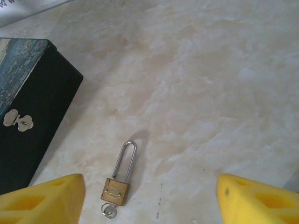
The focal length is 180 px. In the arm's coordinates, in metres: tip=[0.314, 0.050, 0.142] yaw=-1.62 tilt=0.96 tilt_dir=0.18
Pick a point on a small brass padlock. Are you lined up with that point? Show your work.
Small brass padlock: pixel (115, 191)
Where the gripper would land if it went straight down: (186, 196)
Gap right in the picture ≈ -0.082 m
Gap up in the picture ≈ 0.007 m
Picture right, in the arm's axes = (cos(yaw), sin(yaw)) = (cos(-1.62), sin(-1.62)) = (-0.049, -0.999)
Picture up, in the arm's axes = (-sin(yaw), cos(yaw)) = (0.999, -0.049)
Move = gap right * picture right + gap up * picture up = -0.082 * (-0.049, -0.999) + 0.007 * (0.999, -0.049) = (0.011, 0.082) m
New position = tip + move = (0.314, 0.050) + (0.011, 0.082) = (0.325, 0.132) m
Length of the move = sqrt(0.011^2 + 0.082^2) = 0.083 m
Lined up (within 0.02 m)? 0.083 >= 0.02, so no
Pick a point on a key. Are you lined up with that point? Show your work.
Key: pixel (109, 213)
Where the gripper would land if it went straight down: (186, 196)
Gap right in the picture ≈ -0.095 m
Gap up in the picture ≈ -0.017 m
Picture right, in the arm's axes = (cos(yaw), sin(yaw)) = (cos(-1.62), sin(-1.62)) = (-0.049, -0.999)
Picture up, in the arm's axes = (-sin(yaw), cos(yaw)) = (0.999, -0.049)
Move = gap right * picture right + gap up * picture up = -0.095 * (-0.049, -0.999) + (-0.017) * (0.999, -0.049) = (-0.012, 0.096) m
New position = tip + move = (0.314, 0.050) + (-0.012, 0.096) = (0.302, 0.146) m
Length of the move = sqrt((-0.012)^2 + 0.096^2) = 0.097 m
Lined up (within 0.02 m)? 0.097 >= 0.02, so no
